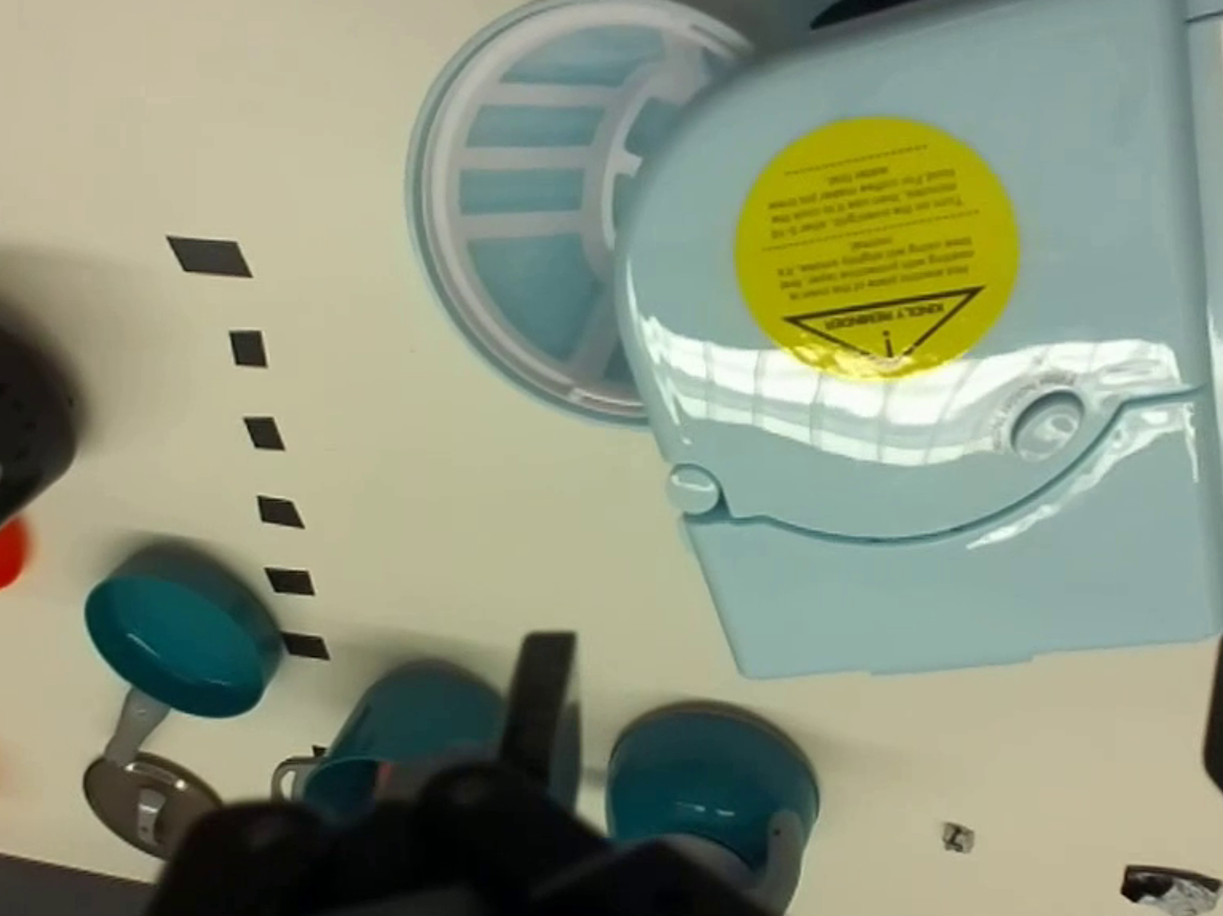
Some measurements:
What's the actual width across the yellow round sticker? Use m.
0.064 m.
